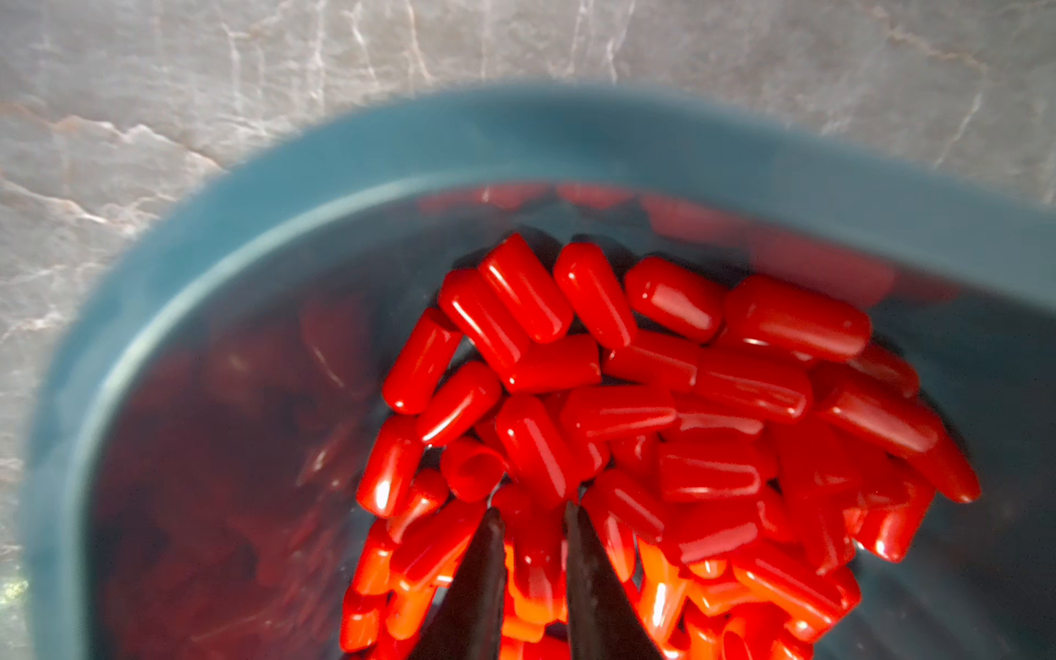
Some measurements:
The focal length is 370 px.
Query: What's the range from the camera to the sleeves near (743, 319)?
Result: 75 mm
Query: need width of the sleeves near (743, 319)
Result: 12 mm
